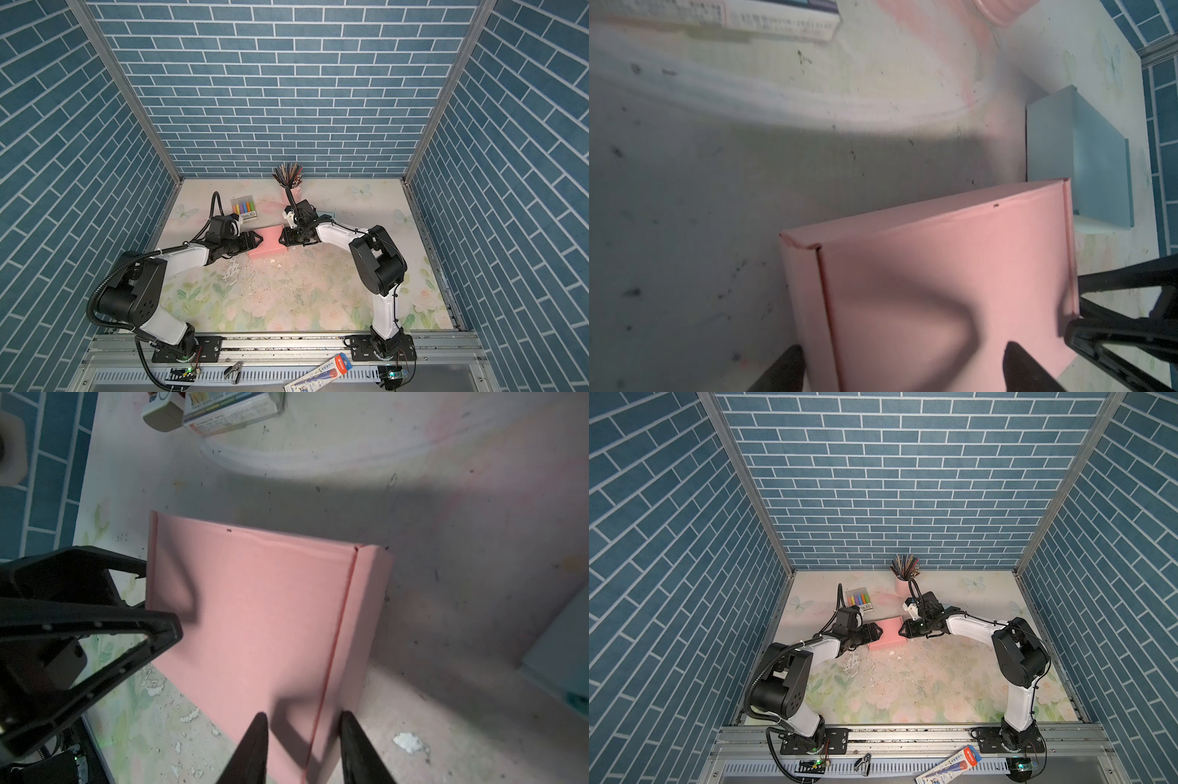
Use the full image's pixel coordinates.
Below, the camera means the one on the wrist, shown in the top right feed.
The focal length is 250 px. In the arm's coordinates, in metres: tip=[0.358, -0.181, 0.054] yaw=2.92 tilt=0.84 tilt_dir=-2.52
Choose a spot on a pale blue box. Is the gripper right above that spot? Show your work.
Pale blue box: pixel (1079, 161)
Where the gripper would land: (900, 355)
Offset right in the picture ≈ 0.185 m
Offset up in the picture ≈ 0.103 m
Picture right, in the arm's axes = (cos(yaw), sin(yaw)) = (cos(2.92), sin(2.92)) = (-0.976, 0.220)
Picture up, in the arm's axes = (-sin(yaw), cos(yaw)) = (-0.220, -0.976)
Move = offset right × picture right + offset up × picture up = 0.185 × (-0.976, 0.220) + 0.103 × (-0.220, -0.976) = (-0.203, -0.060) m
Goal = tip + move = (0.358, -0.181) + (-0.203, -0.060) = (0.155, -0.241) m
Length of the move = √((-0.203)² + (-0.060)²) = 0.212 m
Lined up (within 0.02 m)? 0.212 ≥ 0.02, so no
